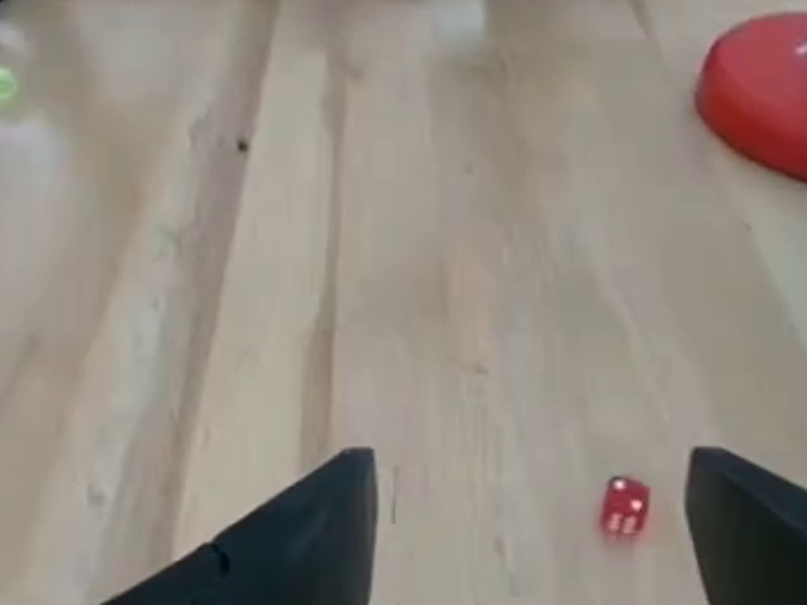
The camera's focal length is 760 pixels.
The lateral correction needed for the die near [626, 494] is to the right.
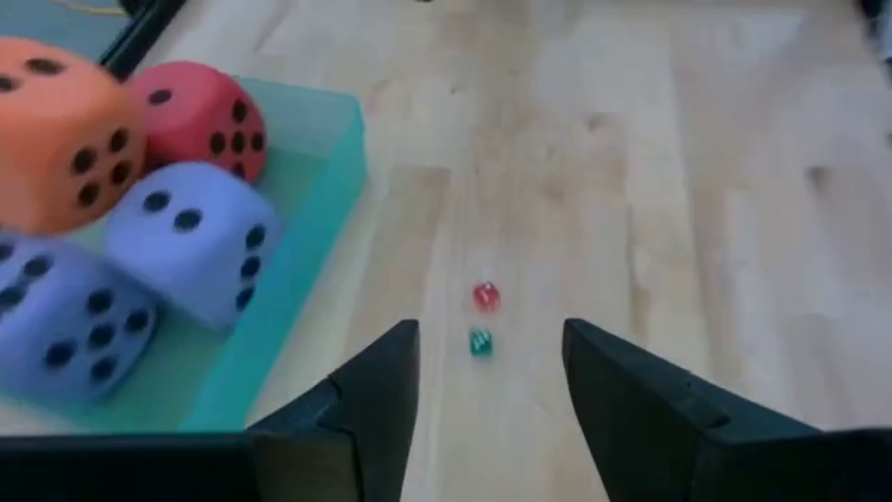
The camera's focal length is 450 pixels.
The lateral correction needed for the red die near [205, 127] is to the left.
